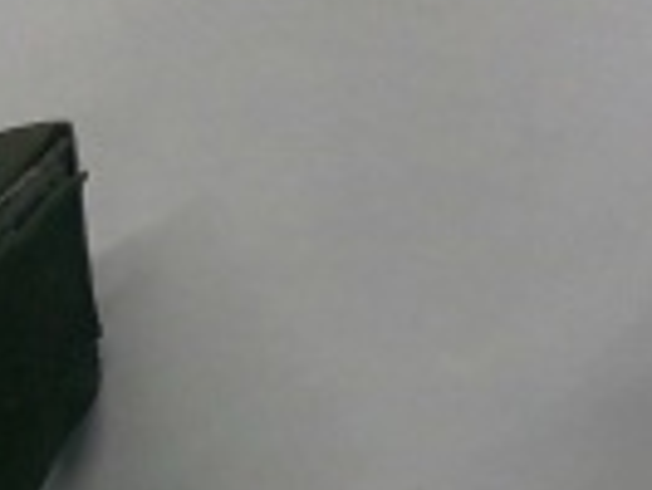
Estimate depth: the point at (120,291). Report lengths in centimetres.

approximately 11.0 cm

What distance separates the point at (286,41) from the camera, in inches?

approximately 4.7 in

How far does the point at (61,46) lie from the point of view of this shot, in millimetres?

approximately 123 mm

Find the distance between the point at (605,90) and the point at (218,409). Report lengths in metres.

approximately 0.053 m

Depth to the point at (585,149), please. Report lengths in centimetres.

approximately 11.2 cm

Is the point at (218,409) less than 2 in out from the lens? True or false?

false

